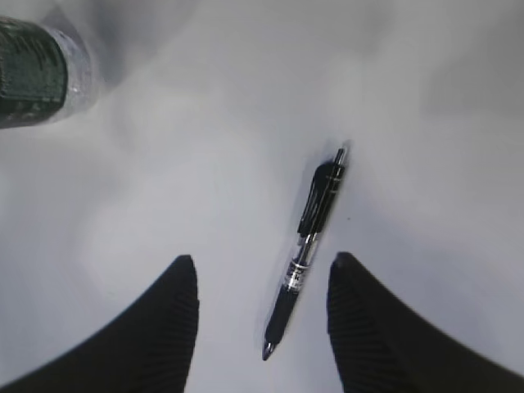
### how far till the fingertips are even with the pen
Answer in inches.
It's 4.4 in.

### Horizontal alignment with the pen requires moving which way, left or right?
That's right.

